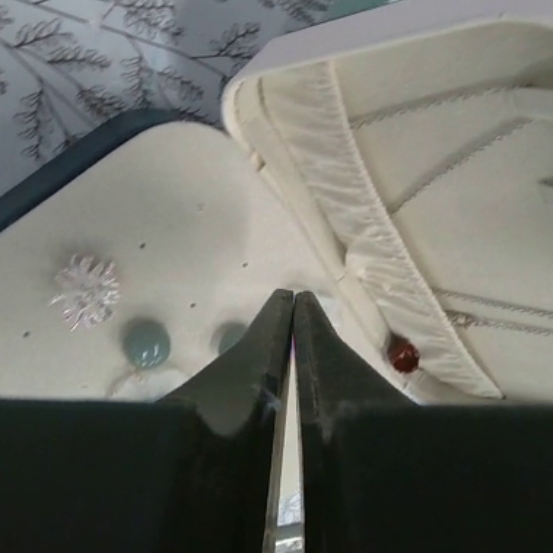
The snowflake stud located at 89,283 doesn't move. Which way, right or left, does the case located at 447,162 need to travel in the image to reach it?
left

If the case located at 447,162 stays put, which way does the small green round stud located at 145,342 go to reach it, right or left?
right

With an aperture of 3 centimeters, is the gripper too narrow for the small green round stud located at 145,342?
no

